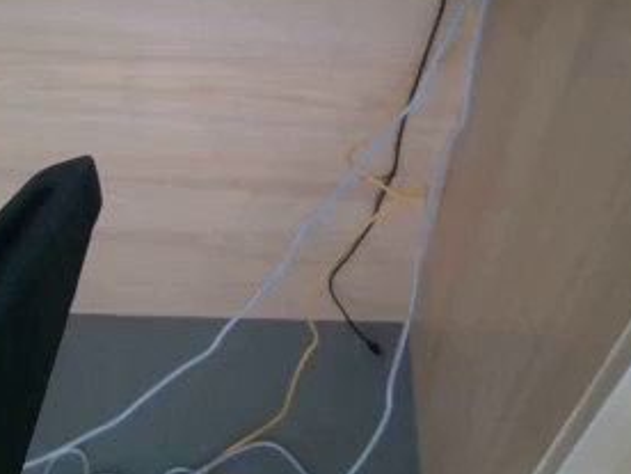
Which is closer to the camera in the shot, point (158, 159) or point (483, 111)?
point (483, 111)

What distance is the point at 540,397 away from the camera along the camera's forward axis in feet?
2.10

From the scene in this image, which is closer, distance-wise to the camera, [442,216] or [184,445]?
[442,216]

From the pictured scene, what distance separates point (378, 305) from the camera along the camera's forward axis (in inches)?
49.50

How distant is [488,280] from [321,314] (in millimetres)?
518

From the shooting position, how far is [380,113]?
96.1 centimetres

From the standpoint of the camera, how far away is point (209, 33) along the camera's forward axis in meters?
0.88

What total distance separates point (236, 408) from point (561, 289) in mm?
716

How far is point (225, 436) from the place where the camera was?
117.2 centimetres

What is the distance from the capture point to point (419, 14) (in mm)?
855

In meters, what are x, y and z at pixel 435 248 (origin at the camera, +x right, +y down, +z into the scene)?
(0.173, 0.017, 1.083)

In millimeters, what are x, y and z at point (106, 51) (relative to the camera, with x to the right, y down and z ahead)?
(-245, -219, 904)

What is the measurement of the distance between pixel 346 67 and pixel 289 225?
0.29 m

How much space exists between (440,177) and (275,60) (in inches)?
11.09

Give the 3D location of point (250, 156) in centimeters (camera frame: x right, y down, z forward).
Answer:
(-8.4, -10.7, 102.3)

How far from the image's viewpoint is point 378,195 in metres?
1.07

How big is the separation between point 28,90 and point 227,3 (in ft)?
0.94

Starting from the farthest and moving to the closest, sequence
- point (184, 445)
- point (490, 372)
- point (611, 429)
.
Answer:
point (184, 445) > point (490, 372) > point (611, 429)

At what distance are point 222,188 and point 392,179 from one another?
235 millimetres

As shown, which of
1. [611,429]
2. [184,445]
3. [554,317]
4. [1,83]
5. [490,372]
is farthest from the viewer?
[184,445]

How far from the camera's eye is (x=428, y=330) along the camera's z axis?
110.8 centimetres

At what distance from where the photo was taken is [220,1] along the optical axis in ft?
2.79

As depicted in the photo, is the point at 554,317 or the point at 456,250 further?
the point at 456,250
